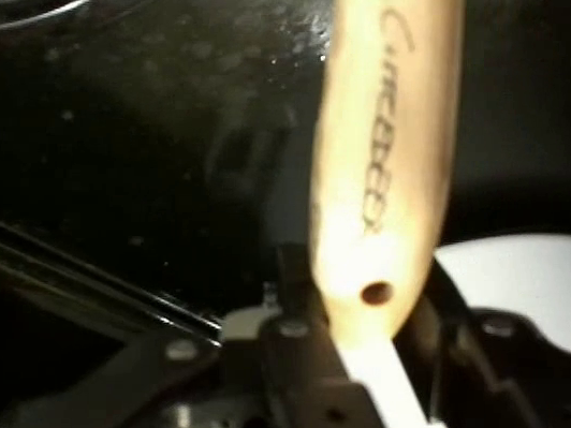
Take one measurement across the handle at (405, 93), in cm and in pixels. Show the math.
Real size ≈ 2.3 cm
Edges: (325, 86), (456, 98)
Size in the image = √((456 - 325)² + (98 - 86)²) = 132 px
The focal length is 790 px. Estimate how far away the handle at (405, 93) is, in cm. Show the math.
Depth = focal length · real size / size in the image = 790 · 2.3 / 132 = 13.8 cm
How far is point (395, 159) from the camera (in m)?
0.139
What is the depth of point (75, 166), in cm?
35.3
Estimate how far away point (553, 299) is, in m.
0.371
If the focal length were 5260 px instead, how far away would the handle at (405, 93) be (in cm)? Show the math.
Depth = focal length · real size / size in the image = 5260 · 2.3 / 132 = 91.7 cm
